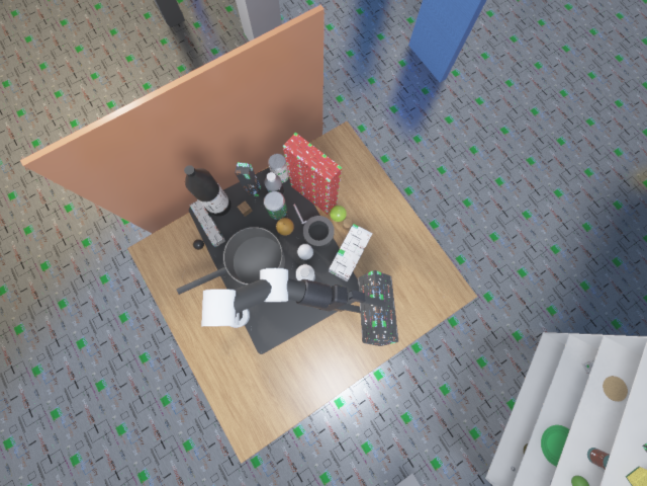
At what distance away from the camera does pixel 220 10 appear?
230.5 cm

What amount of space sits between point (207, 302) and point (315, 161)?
0.540m

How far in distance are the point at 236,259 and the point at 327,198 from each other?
41.3 cm

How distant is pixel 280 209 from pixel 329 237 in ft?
0.665

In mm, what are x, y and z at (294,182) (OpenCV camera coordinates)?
(-107, -224, 1251)

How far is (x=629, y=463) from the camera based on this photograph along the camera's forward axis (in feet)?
3.748

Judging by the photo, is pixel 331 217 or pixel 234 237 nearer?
pixel 234 237

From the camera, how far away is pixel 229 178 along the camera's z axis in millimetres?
1657

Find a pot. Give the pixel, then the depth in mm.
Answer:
[246, 257], 1254 mm

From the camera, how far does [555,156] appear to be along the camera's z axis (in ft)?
6.803

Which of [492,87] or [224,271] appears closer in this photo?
[224,271]

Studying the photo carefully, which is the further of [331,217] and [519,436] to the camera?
[519,436]

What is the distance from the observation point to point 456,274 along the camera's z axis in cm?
125.1

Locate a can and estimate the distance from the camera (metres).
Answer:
(275,205), 1.190 metres

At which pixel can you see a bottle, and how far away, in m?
[206, 190], 1.072 m

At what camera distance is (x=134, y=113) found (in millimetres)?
1018

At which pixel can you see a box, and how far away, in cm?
(248,178), 115.5 cm

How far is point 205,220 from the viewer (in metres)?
1.255

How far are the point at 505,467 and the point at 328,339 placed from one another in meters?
1.274

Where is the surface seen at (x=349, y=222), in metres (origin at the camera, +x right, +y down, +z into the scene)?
(0.097, -0.078, 1.263)

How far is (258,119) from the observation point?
1.387 metres
